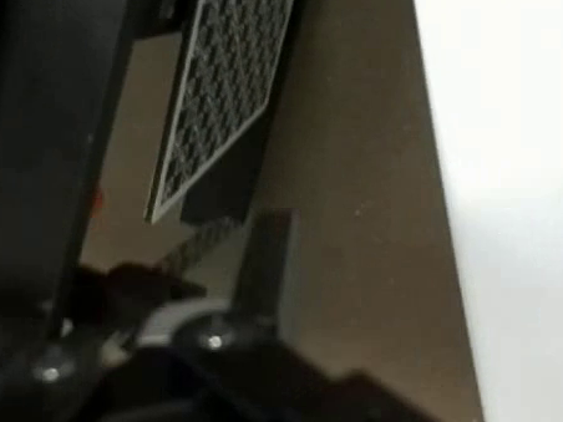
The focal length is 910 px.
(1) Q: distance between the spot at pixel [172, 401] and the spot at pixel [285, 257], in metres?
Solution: 0.031 m
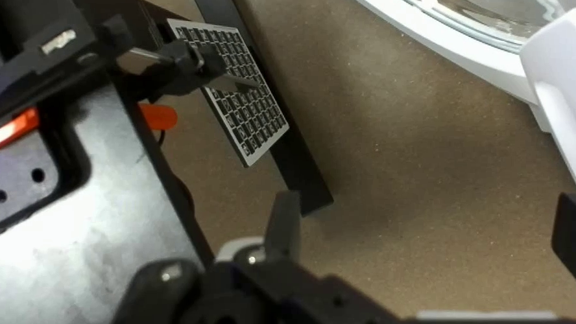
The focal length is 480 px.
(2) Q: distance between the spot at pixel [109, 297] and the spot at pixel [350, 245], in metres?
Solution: 0.781 m
